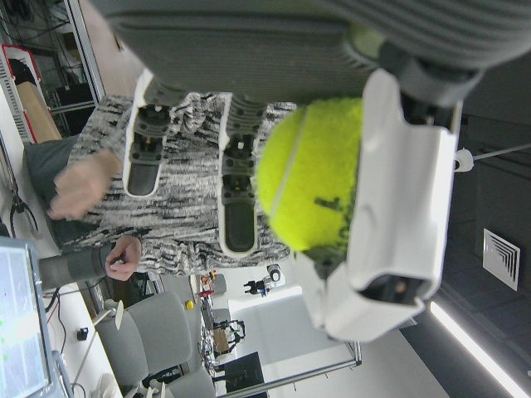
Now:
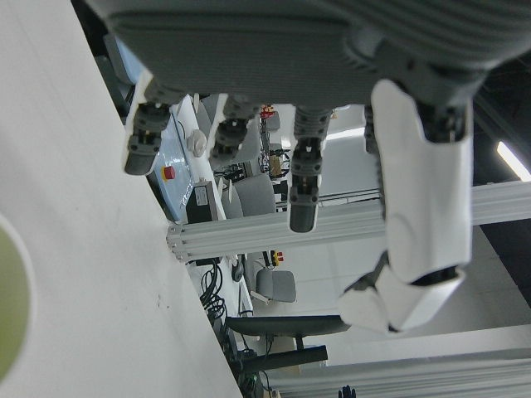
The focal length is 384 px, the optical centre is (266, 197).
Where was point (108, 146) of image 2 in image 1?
out of view
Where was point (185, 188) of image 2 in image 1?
out of view
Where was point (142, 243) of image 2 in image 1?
out of view
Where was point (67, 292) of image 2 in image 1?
out of view
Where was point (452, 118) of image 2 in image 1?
on the gripper
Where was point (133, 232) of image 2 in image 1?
out of view
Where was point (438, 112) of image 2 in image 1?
on the gripper
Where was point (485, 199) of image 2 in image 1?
out of view
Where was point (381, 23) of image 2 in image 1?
on the gripper
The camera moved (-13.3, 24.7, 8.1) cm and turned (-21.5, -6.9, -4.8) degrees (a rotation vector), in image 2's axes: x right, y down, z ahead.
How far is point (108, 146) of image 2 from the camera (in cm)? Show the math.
In image 1: out of view, so can't triangulate
Estimated depth ~ 50.4 cm
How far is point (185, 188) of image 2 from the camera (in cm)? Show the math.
In image 1: out of view, so can't triangulate
Estimated depth ~ 94.2 cm
